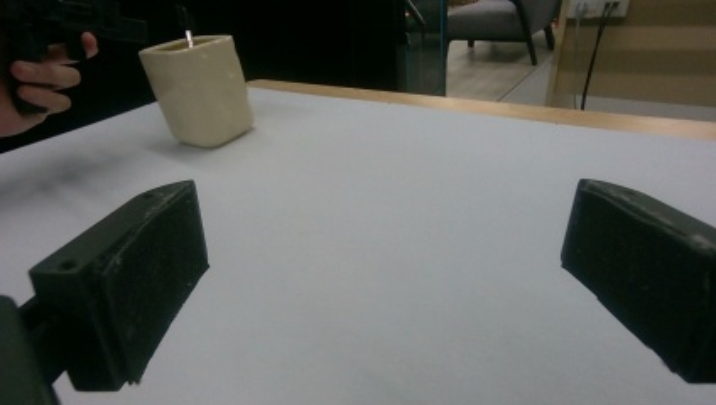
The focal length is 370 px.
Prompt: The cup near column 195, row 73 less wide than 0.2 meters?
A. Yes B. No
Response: A

